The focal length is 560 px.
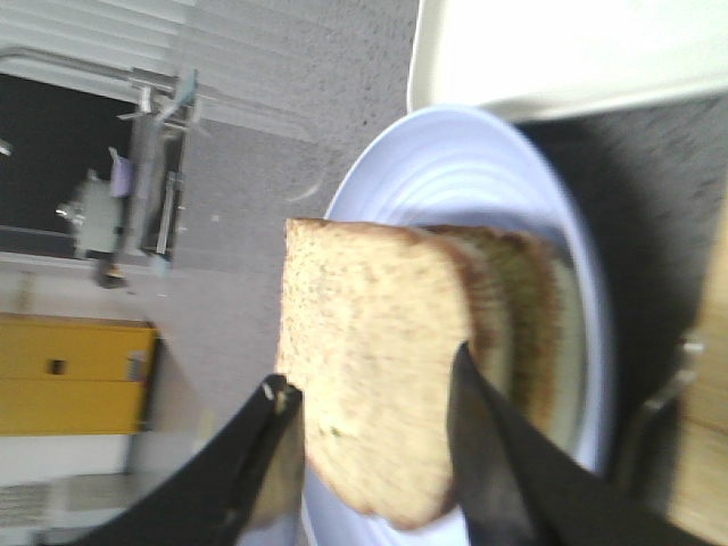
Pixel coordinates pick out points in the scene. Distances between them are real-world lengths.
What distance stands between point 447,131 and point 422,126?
1.4 centimetres

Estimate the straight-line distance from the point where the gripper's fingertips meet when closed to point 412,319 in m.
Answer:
0.069

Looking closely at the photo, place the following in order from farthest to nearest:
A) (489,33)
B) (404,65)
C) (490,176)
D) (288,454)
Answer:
1. (404,65)
2. (489,33)
3. (490,176)
4. (288,454)

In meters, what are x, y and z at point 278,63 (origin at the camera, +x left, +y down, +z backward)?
(0.076, -0.181, -0.519)

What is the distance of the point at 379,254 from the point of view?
0.654 feet

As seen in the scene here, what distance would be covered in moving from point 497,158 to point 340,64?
0.217 meters

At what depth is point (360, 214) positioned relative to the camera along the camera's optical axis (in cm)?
31.1

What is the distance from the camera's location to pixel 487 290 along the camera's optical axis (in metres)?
0.175

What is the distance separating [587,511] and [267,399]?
0.054 metres

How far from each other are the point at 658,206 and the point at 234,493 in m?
0.155

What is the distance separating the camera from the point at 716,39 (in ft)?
0.525

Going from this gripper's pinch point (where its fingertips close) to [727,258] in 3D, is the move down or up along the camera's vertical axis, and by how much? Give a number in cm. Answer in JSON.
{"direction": "up", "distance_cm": 3.2}

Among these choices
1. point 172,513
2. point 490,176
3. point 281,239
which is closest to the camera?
point 172,513

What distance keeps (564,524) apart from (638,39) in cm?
17.1

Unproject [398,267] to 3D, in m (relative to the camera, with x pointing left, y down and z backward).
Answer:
(-0.013, 0.003, -0.191)

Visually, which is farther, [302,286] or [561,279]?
[302,286]

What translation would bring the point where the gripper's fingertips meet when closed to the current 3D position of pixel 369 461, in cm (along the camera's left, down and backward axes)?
(0.0, 3.7, -7.5)

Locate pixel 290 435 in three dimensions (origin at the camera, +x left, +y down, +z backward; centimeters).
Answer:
(1.3, 3.3, -10.5)

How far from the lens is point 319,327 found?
22.1cm

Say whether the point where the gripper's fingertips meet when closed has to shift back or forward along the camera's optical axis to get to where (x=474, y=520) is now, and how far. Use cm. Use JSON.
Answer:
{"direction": "back", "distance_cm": 2.1}

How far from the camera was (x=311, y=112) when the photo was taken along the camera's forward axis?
43.3 centimetres

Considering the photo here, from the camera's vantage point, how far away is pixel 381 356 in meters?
0.193

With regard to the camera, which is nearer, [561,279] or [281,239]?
[561,279]

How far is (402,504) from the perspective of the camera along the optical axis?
180mm

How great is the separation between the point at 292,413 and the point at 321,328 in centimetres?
11.4

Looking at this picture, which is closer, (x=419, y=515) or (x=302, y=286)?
(x=419, y=515)

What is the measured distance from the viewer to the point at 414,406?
0.180 m
